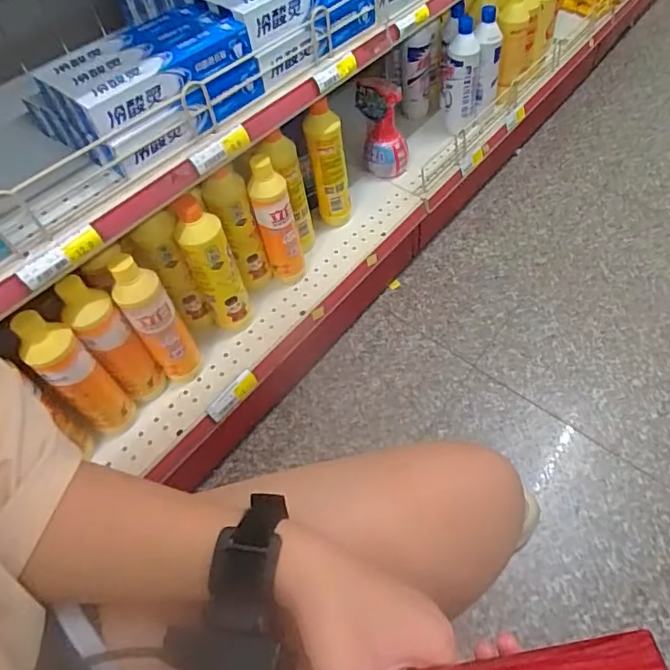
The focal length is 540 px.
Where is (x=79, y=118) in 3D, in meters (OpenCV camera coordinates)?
(-0.260, -0.226, 0.557)

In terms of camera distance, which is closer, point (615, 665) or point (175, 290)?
point (615, 665)

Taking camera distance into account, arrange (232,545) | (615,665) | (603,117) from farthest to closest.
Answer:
(603,117) > (232,545) > (615,665)

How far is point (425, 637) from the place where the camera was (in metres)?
0.315

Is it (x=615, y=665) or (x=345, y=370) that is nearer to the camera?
(x=615, y=665)

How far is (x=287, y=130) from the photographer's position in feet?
2.687

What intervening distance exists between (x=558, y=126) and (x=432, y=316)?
75.5 centimetres

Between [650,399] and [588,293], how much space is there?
24.0 cm

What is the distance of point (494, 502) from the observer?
1.287 feet

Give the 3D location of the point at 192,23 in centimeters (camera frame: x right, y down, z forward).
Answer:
(-16.6, -36.6, 60.2)

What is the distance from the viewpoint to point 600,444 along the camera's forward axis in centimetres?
89.7

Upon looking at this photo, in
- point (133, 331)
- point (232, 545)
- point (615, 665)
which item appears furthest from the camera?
point (133, 331)

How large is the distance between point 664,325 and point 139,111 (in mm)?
981

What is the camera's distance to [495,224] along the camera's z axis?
1185 millimetres

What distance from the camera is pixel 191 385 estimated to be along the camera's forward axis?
2.678ft

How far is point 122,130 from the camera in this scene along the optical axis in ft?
1.840

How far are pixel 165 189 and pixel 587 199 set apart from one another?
39.29 inches

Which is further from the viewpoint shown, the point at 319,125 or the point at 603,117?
the point at 603,117

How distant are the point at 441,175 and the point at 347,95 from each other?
234 mm

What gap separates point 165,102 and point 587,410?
81.8 cm

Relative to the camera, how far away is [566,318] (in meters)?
1.029

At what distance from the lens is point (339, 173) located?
0.865 metres

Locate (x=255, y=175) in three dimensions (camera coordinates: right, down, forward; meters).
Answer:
(-0.106, -0.219, 0.717)
